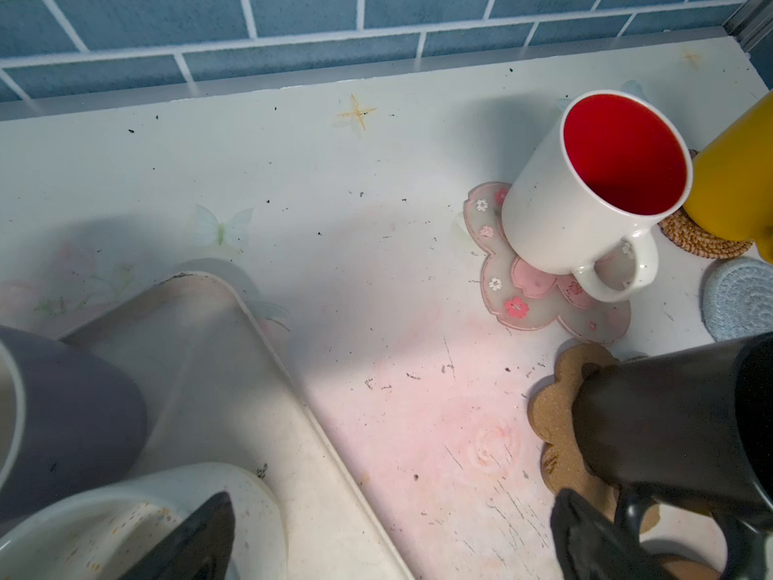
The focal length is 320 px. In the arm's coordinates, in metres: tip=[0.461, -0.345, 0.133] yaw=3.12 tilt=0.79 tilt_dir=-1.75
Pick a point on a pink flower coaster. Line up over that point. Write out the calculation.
Pink flower coaster: at (532, 300)
Spot straight below the gripper: (363, 454)
Gap right in the picture ≈ 0.126 m
Gap up in the picture ≈ 0.100 m
Picture right, in the arm's axes = (cos(yaw), sin(yaw)) = (cos(3.12), sin(3.12)) = (-1.000, 0.022)
Picture up, in the arm's axes = (-sin(yaw), cos(yaw)) = (-0.022, -1.000)
Move = gap right × picture right + gap up × picture up = 0.126 × (-1.000, 0.022) + 0.100 × (-0.022, -1.000) = (-0.128, -0.097) m
New position = tip + move = (0.461, -0.345) + (-0.128, -0.097) = (0.333, -0.442) m
Distance to move = √((-0.128)² + (-0.097)²) = 0.161 m
Lined up to begin with (within 0.02 m)? 0.161 ≥ 0.02, so no
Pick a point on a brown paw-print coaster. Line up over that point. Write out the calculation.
Brown paw-print coaster: at (554, 417)
Spot straight below the gripper: (363, 454)
Gap right in the picture ≈ 0.131 m
Gap up in the picture ≈ 0.020 m
Picture right, in the arm's axes = (cos(yaw), sin(yaw)) = (cos(3.12), sin(3.12)) = (-1.000, 0.022)
Picture up, in the arm's axes = (-sin(yaw), cos(yaw)) = (-0.022, -1.000)
Move = gap right × picture right + gap up × picture up = 0.131 × (-1.000, 0.022) + 0.020 × (-0.022, -1.000) = (-0.131, -0.017) m
New position = tip + move = (0.461, -0.345) + (-0.131, -0.017) = (0.330, -0.362) m
Distance to move = √((-0.131)² + (-0.017)²) = 0.132 m
Lined up to begin with (within 0.02 m)? 0.132 ≥ 0.02, so no
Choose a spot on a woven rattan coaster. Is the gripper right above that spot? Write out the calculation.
Woven rattan coaster: at (703, 244)
Spot straight below the gripper: (363, 454)
Gap right in the picture ≈ 0.287 m
Gap up in the picture ≈ 0.153 m
Picture right, in the arm's axes = (cos(yaw), sin(yaw)) = (cos(3.12), sin(3.12)) = (-1.000, 0.022)
Picture up, in the arm's axes = (-sin(yaw), cos(yaw)) = (-0.022, -1.000)
Move = gap right × picture right + gap up × picture up = 0.287 × (-1.000, 0.022) + 0.153 × (-0.022, -1.000) = (-0.290, -0.147) m
New position = tip + move = (0.461, -0.345) + (-0.290, -0.147) = (0.171, -0.492) m
Distance to move = √((-0.290)² + (-0.147)²) = 0.325 m
Lined up (within 0.02 m)? 0.325 ≥ 0.02, so no
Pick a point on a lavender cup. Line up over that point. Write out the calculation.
Lavender cup: at (69, 407)
Spot straight below the gripper: (363, 454)
Gap right in the picture ≈ -0.130 m
Gap up in the picture ≈ 0.024 m
Picture right, in the arm's axes = (cos(yaw), sin(yaw)) = (cos(3.12), sin(3.12)) = (-1.000, 0.022)
Picture up, in the arm's axes = (-sin(yaw), cos(yaw)) = (-0.022, -1.000)
Move = gap right × picture right + gap up × picture up = -0.130 × (-1.000, 0.022) + 0.024 × (-0.022, -1.000) = (0.129, -0.027) m
New position = tip + move = (0.461, -0.345) + (0.129, -0.027) = (0.590, -0.372) m
Distance to move = √(0.129² + (-0.027)²) = 0.132 m
Lined up to begin with (within 0.02 m)? 0.132 ≥ 0.02, so no
